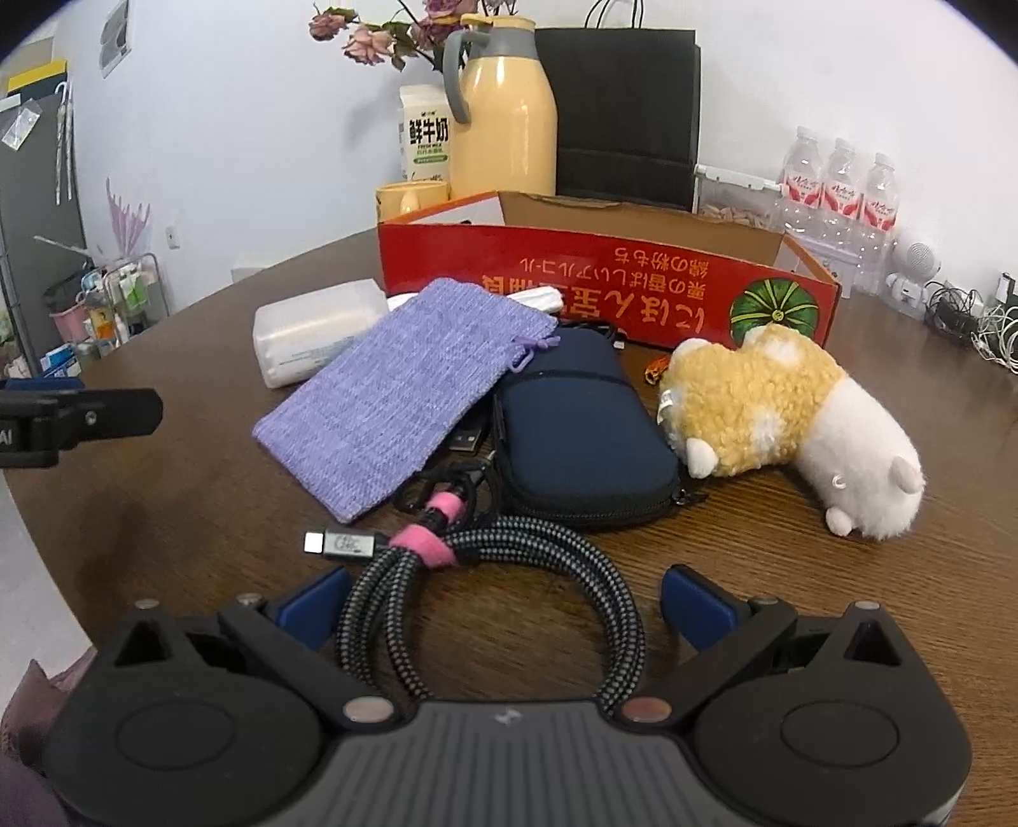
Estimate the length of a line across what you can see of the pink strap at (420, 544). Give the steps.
Physical size ≈ 2.1 cm
Edge pixels: (399, 532), (455, 564)
Size in the image = sqrt((455 - 399)^2 + (564 - 532)^2) = 64 px
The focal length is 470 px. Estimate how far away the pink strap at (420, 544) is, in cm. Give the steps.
Depth = focal length * physical size / size in the image = 470 * 2.1 / 64 = 15.4 cm
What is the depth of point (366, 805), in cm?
3.8
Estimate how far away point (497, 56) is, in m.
0.417
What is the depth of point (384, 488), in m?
0.187
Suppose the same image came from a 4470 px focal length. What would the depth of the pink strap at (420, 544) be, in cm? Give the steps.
Depth = focal length * physical size / size in the image = 4470 * 2.1 / 64 = 146.7 cm
